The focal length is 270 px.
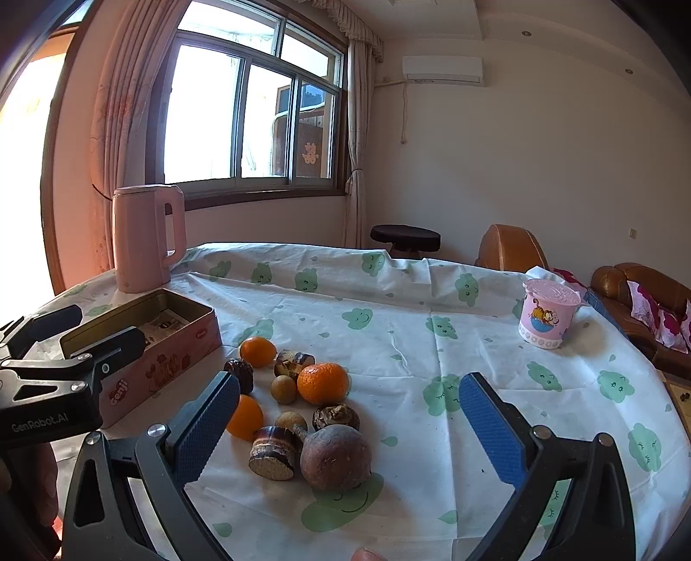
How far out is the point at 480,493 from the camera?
13.8 cm

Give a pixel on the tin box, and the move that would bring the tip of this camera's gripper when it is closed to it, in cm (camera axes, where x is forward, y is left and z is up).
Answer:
[172,358], offset (10.3, 18.8, -2.9)

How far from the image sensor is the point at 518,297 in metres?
0.418

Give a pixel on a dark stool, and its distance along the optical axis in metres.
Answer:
[405, 237], 2.010 metres

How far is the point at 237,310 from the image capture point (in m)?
0.381

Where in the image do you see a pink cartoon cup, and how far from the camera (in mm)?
(546, 317), 306 mm

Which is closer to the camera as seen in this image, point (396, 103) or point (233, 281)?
point (233, 281)

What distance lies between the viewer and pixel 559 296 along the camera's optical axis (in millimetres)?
307

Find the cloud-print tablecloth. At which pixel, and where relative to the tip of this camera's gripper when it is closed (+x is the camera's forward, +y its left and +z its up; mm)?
(431, 328), offset (241, -119, -8)

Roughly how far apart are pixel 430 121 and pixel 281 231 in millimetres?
1755

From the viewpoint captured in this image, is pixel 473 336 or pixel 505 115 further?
pixel 505 115

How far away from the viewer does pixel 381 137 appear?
7.522ft

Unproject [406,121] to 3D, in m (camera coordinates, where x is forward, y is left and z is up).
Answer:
(2.129, -0.566, 1.717)

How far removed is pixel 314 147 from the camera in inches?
79.35

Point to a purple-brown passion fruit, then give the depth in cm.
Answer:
(336,457), 14.1 cm

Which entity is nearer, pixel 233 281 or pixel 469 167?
pixel 233 281

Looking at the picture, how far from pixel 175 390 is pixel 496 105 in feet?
9.196

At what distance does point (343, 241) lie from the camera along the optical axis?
2525 mm

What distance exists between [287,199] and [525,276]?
1.663 metres

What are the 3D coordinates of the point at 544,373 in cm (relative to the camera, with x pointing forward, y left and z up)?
(26.7, -25.6, -10.0)

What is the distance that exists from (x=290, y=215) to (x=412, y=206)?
1.224 metres

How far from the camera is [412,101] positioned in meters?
2.021
